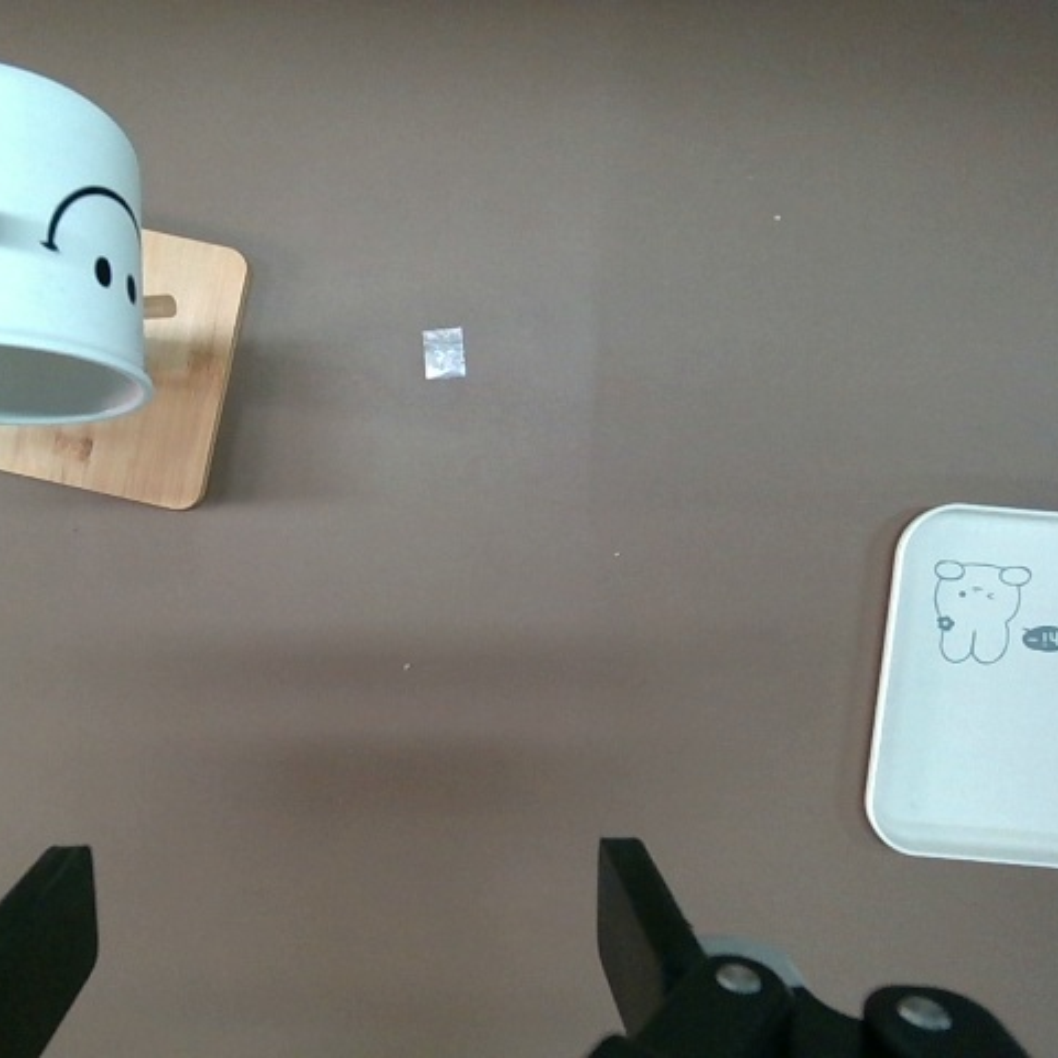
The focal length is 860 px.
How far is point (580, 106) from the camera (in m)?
0.508
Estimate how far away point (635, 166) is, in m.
0.509
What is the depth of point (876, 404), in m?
0.517
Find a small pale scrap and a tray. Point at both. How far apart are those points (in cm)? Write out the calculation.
Small pale scrap: at (446, 362), depth ≈ 51.9 cm
Tray: at (988, 721), depth ≈ 52.7 cm
Offset across the image ≈ 40.4 cm
Depth offset = 52.7 - 51.9 = 0.8 cm
Total distance = √(offset across the image² + depth offset²) = √(40.4² + 0.8²) = 40.4 cm
